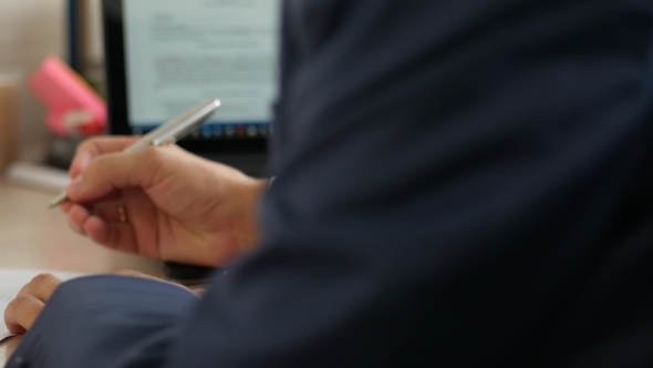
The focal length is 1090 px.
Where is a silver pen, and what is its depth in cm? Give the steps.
Pixel: (166, 133)
Edge pixels: (49, 206), (219, 100)
Span in pixels = sqrt((219 - 49)^2 + (206 - 100)^2) = 200 px
Physical span ≈ 13.2 cm
Depth = focal length * physical span / span in pixels = 1090 * 13.2 / 200 = 71.9 cm
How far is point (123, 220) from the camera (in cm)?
73.1
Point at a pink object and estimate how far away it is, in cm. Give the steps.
Pixel: (68, 100)
Edge pixels: (40, 67), (96, 133)
Span in pixels = sqrt((96 - 40)^2 + (133 - 67)^2) = 87 px
Physical span ≈ 7.8 cm
Depth = focal length * physical span / span in pixels = 1090 * 7.8 / 87 = 97.7 cm
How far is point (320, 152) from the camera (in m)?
0.417
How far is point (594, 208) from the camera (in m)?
0.415
